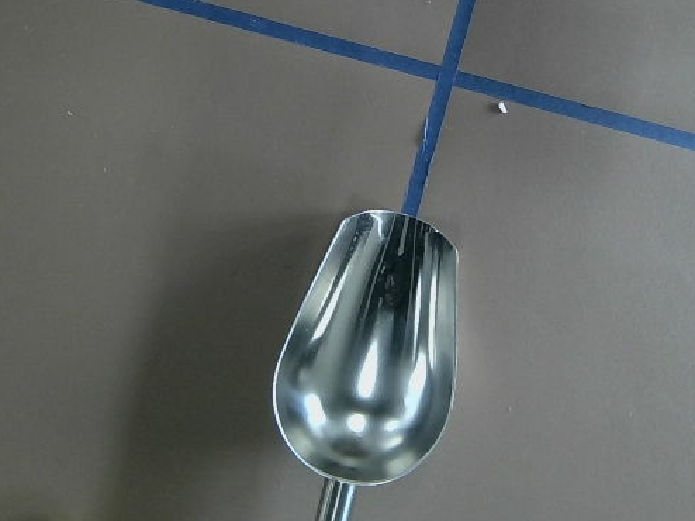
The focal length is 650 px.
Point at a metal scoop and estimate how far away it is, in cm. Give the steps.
Position in the image: (366, 363)
Opposite edges: (363, 484), (366, 212)
Size in pixels = sqrt((366 - 363)**2 + (484 - 212)**2) = 272 px
Actual size ~ 14.8 cm
Depth = focal length * actual size / size in pixels = 650 * 14.8 / 272 = 35.4 cm
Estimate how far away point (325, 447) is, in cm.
35.2
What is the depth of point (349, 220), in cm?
38.2
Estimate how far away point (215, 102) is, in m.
0.399
